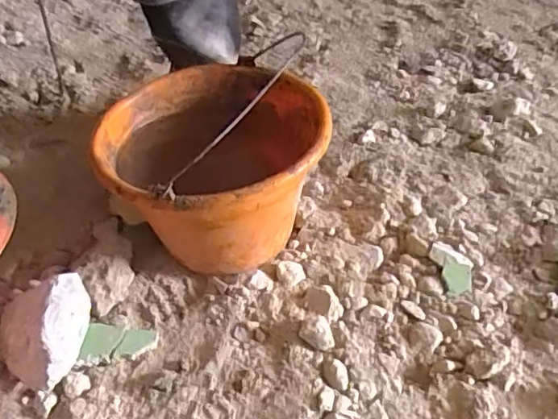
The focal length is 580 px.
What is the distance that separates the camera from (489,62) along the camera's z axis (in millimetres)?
1105

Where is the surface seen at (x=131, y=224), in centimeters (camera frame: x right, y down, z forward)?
(-19.3, 2.0, 75.5)

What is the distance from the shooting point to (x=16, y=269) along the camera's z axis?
2.308ft

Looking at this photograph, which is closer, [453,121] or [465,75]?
[453,121]

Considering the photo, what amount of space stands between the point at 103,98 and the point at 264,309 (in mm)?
609

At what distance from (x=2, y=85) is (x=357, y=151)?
27.87 inches

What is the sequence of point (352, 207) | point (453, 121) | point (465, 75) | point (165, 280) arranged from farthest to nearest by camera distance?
point (465, 75)
point (453, 121)
point (352, 207)
point (165, 280)

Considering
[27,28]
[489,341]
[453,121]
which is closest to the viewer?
[489,341]

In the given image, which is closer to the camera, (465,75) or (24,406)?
(24,406)

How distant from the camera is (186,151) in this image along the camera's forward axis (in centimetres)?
78.4

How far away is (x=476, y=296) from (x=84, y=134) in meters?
0.667

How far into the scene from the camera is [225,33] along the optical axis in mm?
826

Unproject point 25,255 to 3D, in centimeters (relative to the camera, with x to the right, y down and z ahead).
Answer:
(-32.1, 5.9, 73.1)

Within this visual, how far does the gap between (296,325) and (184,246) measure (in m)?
0.156

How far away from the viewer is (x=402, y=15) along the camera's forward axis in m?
1.304

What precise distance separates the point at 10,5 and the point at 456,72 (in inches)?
41.28

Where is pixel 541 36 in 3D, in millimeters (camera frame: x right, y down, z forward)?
(558, -368, 1227)

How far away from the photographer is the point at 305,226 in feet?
2.436

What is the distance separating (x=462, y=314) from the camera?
64.3cm

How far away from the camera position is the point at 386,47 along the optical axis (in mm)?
1153

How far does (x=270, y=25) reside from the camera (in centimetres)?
129.5

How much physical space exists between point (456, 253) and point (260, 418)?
0.313 m
